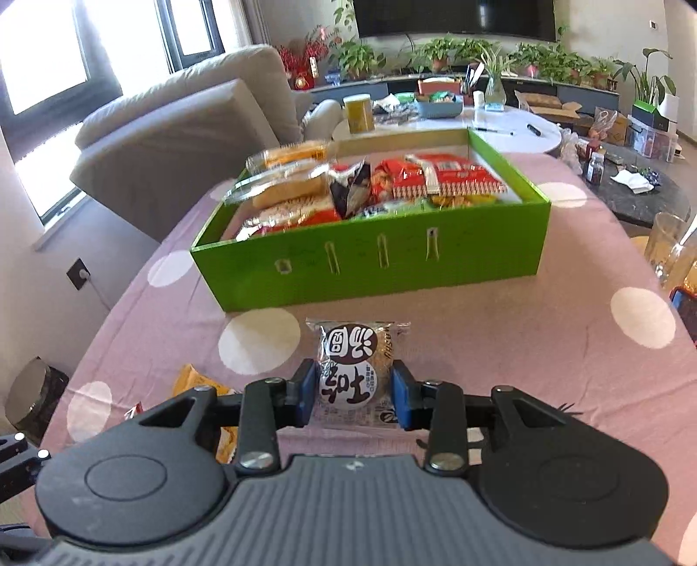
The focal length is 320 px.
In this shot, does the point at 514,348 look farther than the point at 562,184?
No

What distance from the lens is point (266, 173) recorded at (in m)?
0.285

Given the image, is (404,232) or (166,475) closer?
(166,475)

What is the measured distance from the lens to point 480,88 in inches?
42.34

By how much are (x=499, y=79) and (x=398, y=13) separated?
1.452 m

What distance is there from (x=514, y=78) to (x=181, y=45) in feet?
7.519

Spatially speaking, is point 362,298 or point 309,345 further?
point 362,298

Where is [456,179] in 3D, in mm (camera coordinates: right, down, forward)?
(82, -87, 236)

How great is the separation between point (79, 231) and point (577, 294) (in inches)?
52.52

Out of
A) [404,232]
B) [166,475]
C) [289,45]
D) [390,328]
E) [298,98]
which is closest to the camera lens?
[166,475]

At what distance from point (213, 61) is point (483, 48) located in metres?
2.172

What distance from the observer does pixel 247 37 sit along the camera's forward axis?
1696mm

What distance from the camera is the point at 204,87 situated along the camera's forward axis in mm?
516

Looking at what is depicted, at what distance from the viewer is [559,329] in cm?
20.0

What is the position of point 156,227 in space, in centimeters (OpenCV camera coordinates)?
(-58.5, -18.5, 82.9)

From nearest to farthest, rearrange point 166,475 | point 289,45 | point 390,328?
point 166,475, point 390,328, point 289,45

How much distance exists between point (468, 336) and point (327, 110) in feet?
3.165

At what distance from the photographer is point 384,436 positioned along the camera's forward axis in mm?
174

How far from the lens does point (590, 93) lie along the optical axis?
1657 millimetres

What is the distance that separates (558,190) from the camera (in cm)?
33.0

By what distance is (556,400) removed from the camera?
0.163m

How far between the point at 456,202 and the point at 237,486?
0.771 feet

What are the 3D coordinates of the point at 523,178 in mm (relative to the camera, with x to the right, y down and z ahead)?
(142, -91, 230)
